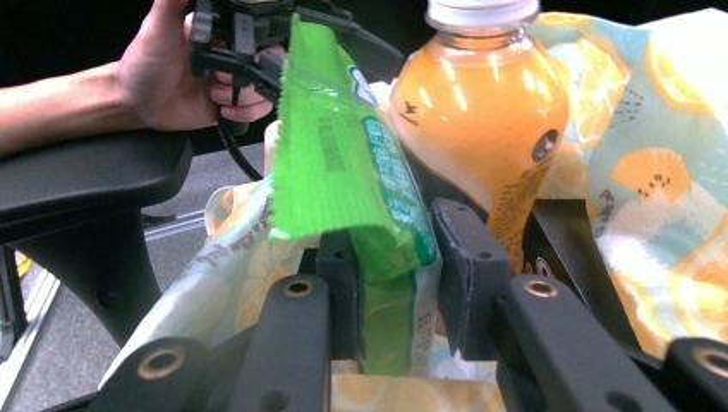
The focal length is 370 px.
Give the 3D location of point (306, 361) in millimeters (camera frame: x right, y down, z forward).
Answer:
(-8, 22, 54)

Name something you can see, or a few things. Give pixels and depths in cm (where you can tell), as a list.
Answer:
- green packet (361, 224)
- juice bottle (479, 129): 10.9 cm

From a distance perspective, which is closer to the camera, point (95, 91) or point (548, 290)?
point (548, 290)

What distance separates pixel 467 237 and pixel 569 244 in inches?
4.16

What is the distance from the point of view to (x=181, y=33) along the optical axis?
0.236m

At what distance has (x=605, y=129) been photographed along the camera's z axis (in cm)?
15.4

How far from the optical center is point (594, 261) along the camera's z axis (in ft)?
0.509

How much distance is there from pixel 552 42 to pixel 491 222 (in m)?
0.094

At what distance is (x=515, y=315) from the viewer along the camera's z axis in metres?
0.065

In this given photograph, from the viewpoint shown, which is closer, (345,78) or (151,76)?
(345,78)

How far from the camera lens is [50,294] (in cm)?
114.6

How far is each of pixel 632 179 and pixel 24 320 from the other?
1.461 meters

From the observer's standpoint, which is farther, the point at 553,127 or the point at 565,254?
the point at 565,254

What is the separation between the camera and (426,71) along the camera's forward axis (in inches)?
4.48

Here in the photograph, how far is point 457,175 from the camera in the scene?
119mm

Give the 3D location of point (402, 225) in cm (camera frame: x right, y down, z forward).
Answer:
(0.8, 0.4, 7.6)

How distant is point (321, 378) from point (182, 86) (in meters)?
0.280

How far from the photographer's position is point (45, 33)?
3.148ft
